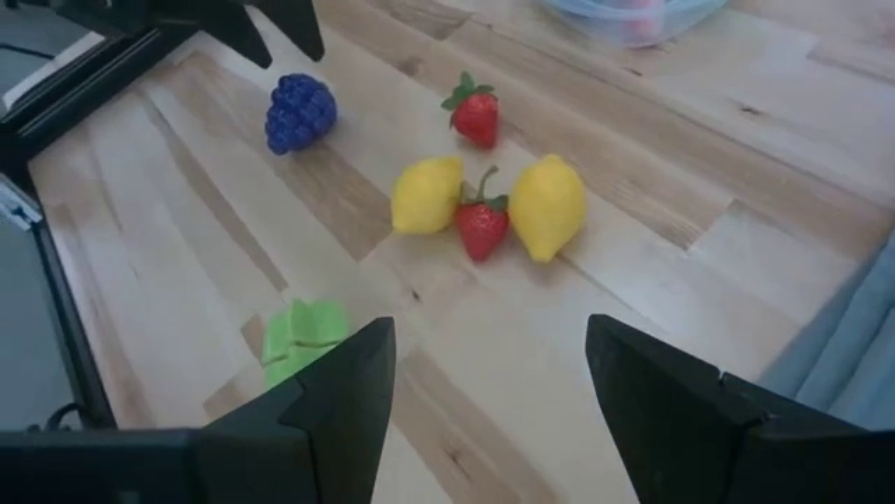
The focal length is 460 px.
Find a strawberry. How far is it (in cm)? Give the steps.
Pixel: (470, 102)
Edges: (461, 133), (492, 87)
Apparent size = sqrt((492 - 461)^2 + (133 - 87)^2) = 55 px
True size: about 3.8 cm
Depth = focal length * true size / apparent size = 460 * 3.8 / 55 = 31.8 cm
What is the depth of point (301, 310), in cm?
25.5
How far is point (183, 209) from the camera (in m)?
0.378
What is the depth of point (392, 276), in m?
0.291
